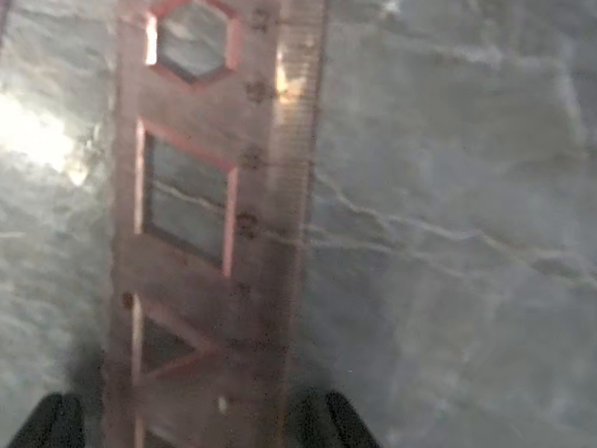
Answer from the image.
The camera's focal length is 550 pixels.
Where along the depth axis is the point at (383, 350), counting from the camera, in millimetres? 105
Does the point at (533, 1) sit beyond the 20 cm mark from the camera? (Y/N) N
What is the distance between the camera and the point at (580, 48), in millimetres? 88
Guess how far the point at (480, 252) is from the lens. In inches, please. 3.9
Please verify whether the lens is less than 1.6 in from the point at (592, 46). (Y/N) N
